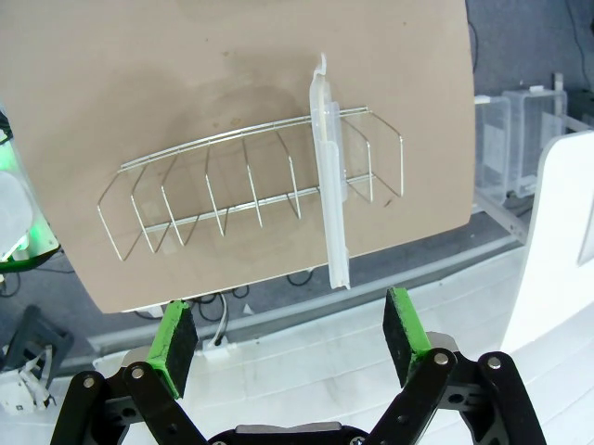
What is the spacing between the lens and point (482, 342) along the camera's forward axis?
4.245ft

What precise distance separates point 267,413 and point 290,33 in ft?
4.548

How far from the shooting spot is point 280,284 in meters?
1.604

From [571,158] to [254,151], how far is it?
567 mm

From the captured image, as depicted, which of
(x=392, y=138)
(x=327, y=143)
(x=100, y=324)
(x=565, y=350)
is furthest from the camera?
(x=100, y=324)

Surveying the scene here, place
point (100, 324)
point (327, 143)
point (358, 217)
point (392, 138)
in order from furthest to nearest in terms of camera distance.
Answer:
point (100, 324), point (358, 217), point (392, 138), point (327, 143)

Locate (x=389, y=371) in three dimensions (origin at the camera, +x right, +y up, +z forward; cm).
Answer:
(39.2, -60.5, 132.0)

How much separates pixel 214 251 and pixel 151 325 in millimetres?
1408

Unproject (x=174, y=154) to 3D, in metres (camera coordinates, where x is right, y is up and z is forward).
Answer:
(-0.140, 0.086, 0.363)

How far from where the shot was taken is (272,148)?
15.00 inches

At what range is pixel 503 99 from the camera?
1.184 metres

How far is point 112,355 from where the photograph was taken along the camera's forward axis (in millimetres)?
1584

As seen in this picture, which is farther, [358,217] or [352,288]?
[352,288]

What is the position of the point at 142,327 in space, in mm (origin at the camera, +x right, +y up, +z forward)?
(-812, -515, 1595)

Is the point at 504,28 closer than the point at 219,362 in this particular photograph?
Yes

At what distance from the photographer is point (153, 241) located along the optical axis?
1.345 feet

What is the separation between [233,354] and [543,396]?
1444 millimetres

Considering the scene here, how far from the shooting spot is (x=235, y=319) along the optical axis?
1661mm

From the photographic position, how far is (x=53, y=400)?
118.4 cm

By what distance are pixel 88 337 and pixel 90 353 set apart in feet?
0.462

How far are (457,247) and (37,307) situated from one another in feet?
7.641

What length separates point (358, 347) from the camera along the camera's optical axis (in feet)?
4.797
